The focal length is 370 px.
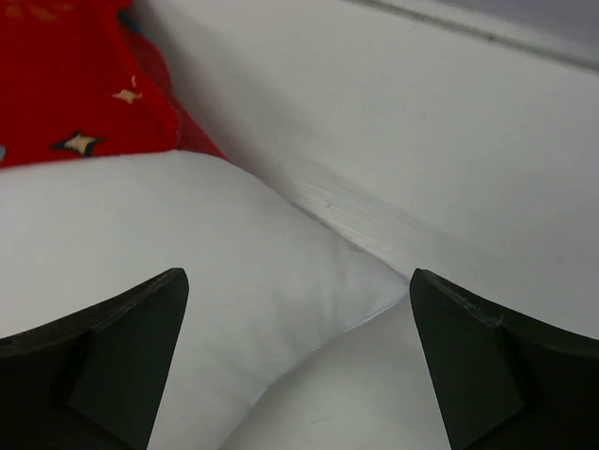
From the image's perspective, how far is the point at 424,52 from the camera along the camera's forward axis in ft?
1.222

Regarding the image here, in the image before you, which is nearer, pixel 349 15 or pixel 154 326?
pixel 154 326

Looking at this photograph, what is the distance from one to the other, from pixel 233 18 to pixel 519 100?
0.340 metres

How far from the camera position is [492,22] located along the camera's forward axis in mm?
356

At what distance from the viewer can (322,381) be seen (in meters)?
0.360

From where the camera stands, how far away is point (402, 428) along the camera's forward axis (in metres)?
0.330

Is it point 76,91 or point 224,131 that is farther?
point 224,131

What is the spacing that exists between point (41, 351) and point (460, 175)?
34.5 cm

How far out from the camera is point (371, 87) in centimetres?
38.4

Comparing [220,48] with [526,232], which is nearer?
[526,232]

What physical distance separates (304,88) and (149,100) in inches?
6.83

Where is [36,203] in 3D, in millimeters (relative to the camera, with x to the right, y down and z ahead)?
(-204, -17, 285)

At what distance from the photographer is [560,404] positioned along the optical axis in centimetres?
6.4

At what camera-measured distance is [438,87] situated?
1.187 feet

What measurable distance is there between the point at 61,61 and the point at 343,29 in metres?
0.280

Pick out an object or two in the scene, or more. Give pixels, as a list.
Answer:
- pillow (140,245)

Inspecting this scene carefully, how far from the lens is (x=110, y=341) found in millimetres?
90

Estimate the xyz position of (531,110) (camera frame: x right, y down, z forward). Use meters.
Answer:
(0.208, -0.103, 0.331)
